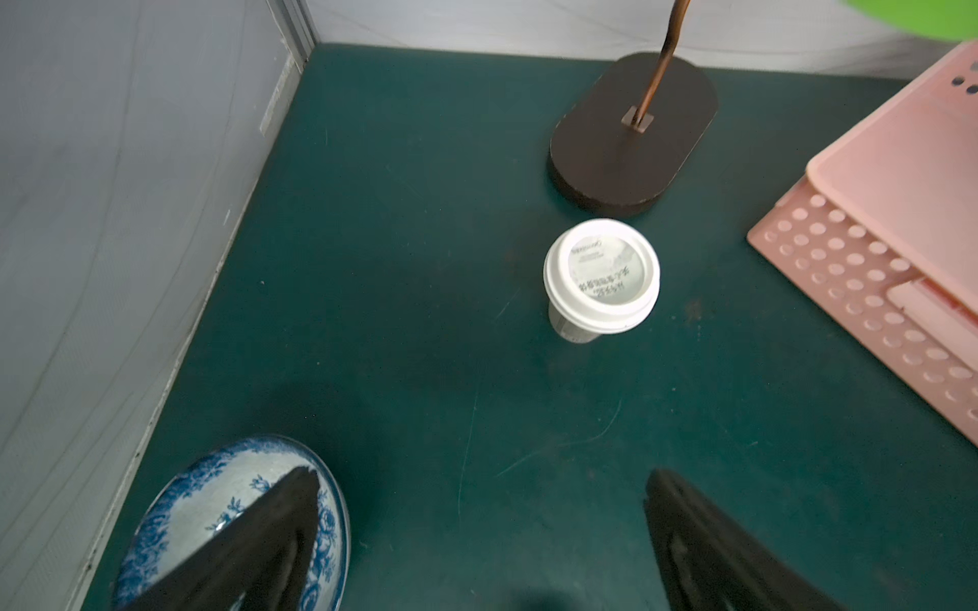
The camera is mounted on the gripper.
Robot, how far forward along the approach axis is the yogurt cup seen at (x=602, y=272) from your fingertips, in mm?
Looking down the gripper's axis, the fingertips are behind the yogurt cup seen at (x=602, y=272) by 139 mm.
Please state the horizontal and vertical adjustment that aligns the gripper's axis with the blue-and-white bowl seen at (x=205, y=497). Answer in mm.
Aligning the claw with the blue-and-white bowl seen at (x=205, y=497) in the gripper frame takes 167 mm to the left and 107 mm down.
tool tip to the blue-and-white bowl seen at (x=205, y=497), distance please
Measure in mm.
From the fingertips, the distance to the blue-and-white bowl seen at (x=205, y=497) comes to 210 mm.
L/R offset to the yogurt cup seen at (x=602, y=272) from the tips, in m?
The sideways correction needed to align the end effector with the yogurt cup seen at (x=602, y=272) is 0.076 m to the right.
